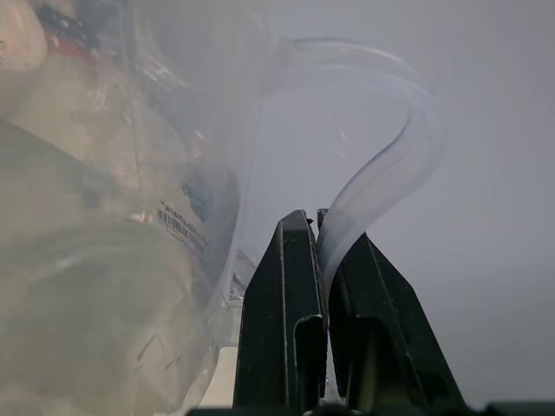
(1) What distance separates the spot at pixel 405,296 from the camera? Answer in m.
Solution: Around 0.065 m
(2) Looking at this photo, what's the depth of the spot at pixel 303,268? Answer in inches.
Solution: Around 2.7 in
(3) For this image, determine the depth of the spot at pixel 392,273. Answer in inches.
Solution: Around 2.7 in
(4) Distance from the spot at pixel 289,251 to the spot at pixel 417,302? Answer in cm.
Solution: Around 2.7 cm
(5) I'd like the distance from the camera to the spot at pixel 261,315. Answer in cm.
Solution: Around 6.1 cm
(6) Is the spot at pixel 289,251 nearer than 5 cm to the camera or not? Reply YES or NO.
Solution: NO
